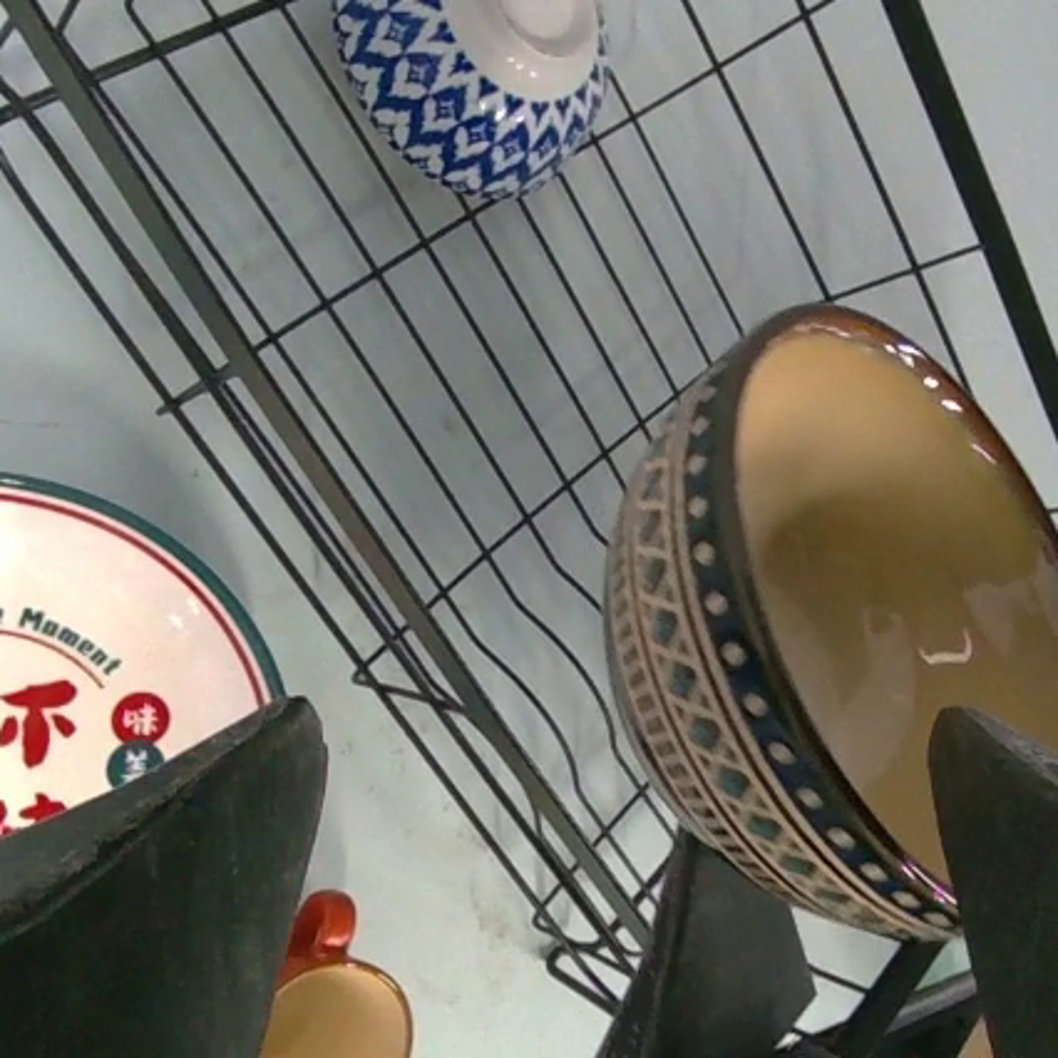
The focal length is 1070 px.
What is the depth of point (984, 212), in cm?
45.0
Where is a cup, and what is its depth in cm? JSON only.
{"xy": [336, 1044], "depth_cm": 36.7}
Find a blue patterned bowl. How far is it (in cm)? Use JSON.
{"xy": [475, 73], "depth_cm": 38.8}
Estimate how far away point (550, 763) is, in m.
0.475
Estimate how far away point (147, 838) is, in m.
0.096
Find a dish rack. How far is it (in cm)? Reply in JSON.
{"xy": [418, 353], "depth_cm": 43.0}
